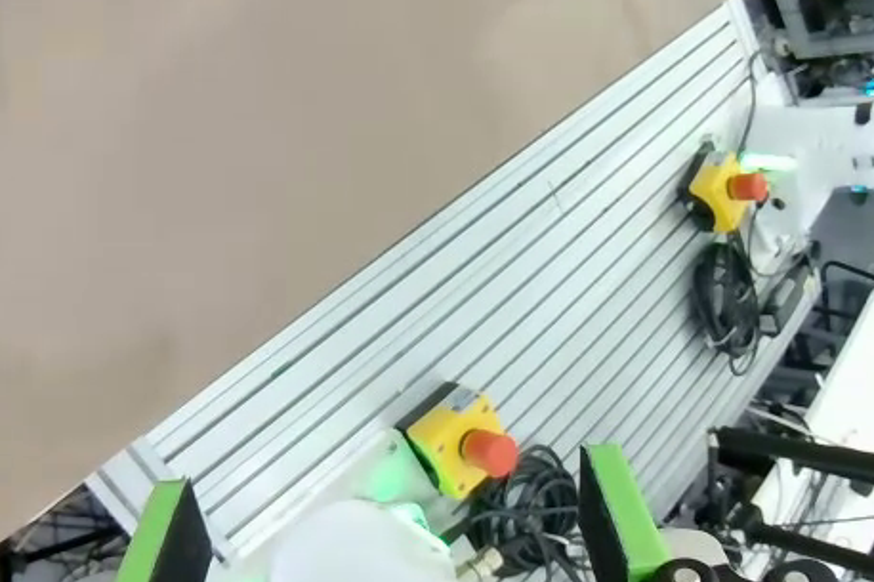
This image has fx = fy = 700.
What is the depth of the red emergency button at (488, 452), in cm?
60.9
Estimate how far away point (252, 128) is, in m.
0.40
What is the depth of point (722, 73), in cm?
88.5
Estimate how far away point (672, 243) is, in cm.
84.2
